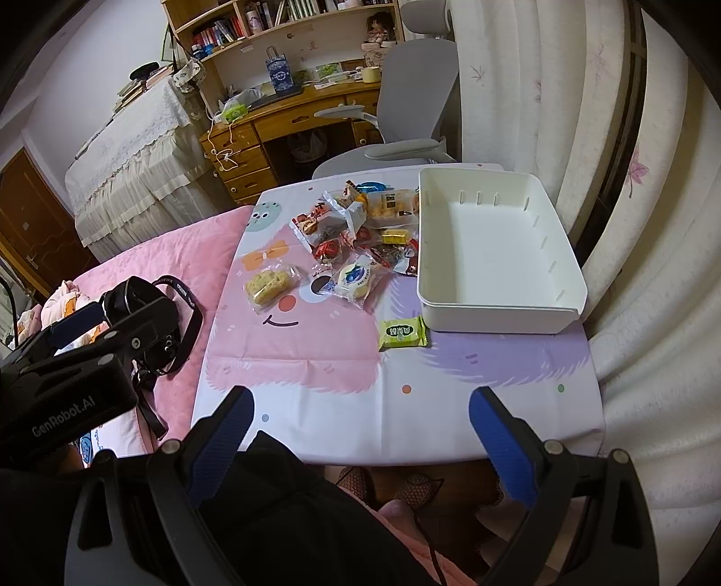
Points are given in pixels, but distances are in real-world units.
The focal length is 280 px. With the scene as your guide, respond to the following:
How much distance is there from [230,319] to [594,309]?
2.155 ft

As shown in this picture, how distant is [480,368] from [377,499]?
0.74 metres

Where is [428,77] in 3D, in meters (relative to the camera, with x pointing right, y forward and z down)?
(0.220, 0.653, -0.772)

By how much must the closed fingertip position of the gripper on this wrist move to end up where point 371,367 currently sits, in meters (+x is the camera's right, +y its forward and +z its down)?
(0.013, 0.260, 0.045)

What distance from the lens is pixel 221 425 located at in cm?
8.4

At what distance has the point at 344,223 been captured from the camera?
1.716ft

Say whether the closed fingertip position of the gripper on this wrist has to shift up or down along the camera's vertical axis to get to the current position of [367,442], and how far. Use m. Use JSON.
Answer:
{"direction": "down", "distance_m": 0.139}

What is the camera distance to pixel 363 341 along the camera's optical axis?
1.350 ft

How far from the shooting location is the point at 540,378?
0.33 metres

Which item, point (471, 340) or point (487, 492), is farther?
point (487, 492)

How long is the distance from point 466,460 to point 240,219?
941mm

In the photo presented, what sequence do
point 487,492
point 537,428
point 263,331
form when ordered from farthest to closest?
1. point 487,492
2. point 263,331
3. point 537,428

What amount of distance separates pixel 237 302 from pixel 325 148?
59.77 inches

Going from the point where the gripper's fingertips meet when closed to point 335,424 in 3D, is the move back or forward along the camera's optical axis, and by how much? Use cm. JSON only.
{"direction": "forward", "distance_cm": 22.7}

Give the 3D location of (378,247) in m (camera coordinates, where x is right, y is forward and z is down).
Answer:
(0.030, 0.478, -0.110)

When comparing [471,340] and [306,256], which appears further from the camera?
[306,256]

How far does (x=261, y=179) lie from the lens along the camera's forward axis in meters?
1.41

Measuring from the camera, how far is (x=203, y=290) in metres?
0.73

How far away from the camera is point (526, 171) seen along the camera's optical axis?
46.9 cm

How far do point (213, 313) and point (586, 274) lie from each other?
0.84m

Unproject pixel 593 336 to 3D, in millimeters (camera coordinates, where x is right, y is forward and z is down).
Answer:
(381, 335, 43)

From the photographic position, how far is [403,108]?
83.2 cm

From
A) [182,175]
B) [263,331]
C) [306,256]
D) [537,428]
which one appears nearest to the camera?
[537,428]

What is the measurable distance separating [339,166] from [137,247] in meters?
1.05

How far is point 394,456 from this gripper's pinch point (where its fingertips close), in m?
0.25

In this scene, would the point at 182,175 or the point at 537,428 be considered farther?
the point at 182,175

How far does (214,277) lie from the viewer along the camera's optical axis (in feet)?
2.45
